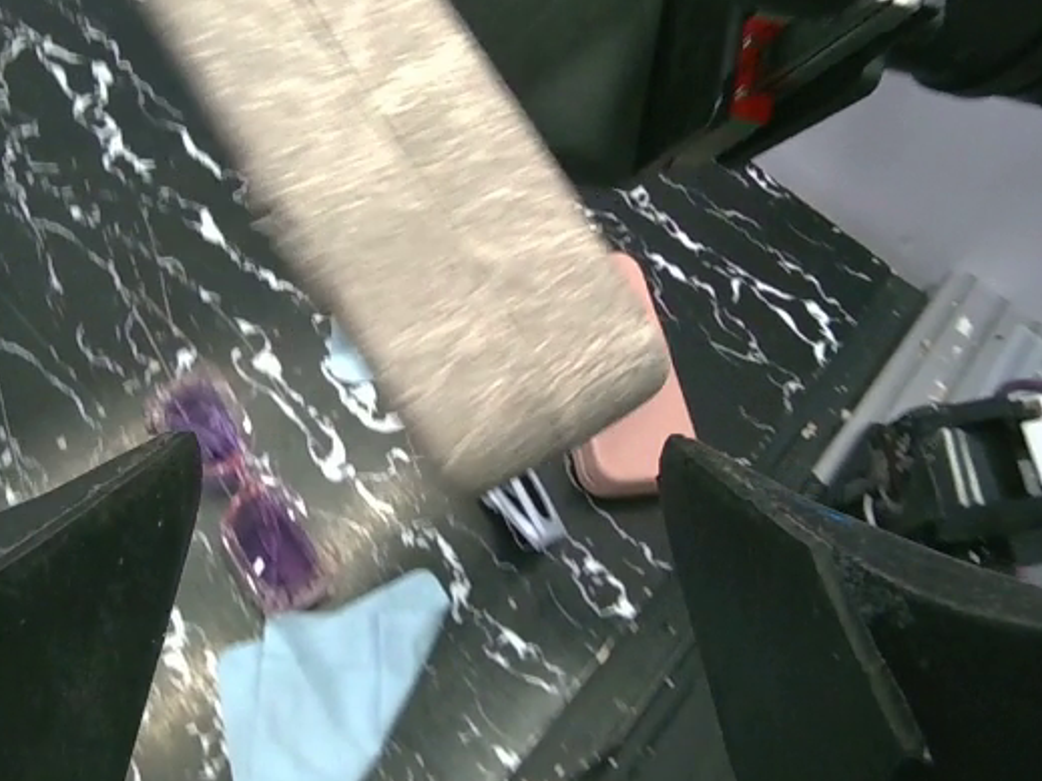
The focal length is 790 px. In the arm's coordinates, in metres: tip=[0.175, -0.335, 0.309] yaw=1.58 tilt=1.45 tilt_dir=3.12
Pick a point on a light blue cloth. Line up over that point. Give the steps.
Light blue cloth: pixel (314, 693)
Going straight down, the gripper lands at: (429, 455)
Gap right in the image: about -0.003 m
Gap up in the image: about 0.005 m, after correcting for the viewing angle (in raw pixels, the point is below the landing spot)
Image right, in the arm's axes = (cos(yaw), sin(yaw)) = (cos(1.58), sin(1.58)) = (-0.009, 1.000)
Image up, in the arm's axes = (-sin(yaw), cos(yaw)) = (-1.000, -0.009)
Move = gap right * image right + gap up * image up = -0.003 * (-0.009, 1.000) + 0.005 * (-1.000, -0.009) = (-0.005, -0.003) m
Target = tip + move = (0.175, -0.335) + (-0.005, -0.003) = (0.170, -0.338) m
Length of the move = sqrt((-0.005)^2 + (-0.003)^2) = 0.006 m
Already lined up (within 0.02 m)? 0.006 < 0.02, so yes
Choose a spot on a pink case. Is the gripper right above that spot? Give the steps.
Pink case: pixel (617, 464)
Going straight down, the gripper lands at: (429, 455)
Gap right in the image: about 0.158 m
Gap up in the image: about 0.130 m
Image right, in the arm's axes = (cos(yaw), sin(yaw)) = (cos(1.58), sin(1.58)) = (-0.009, 1.000)
Image up, in the arm's axes = (-sin(yaw), cos(yaw)) = (-1.000, -0.009)
Move = gap right * image right + gap up * image up = 0.158 * (-0.009, 1.000) + 0.130 * (-1.000, -0.009) = (-0.131, 0.157) m
Target = tip + move = (0.175, -0.335) + (-0.131, 0.157) = (0.044, -0.178) m
Length of the move = sqrt((-0.131)^2 + 0.157^2) = 0.204 m
Lined up (within 0.02 m)? 0.204 >= 0.02, so no
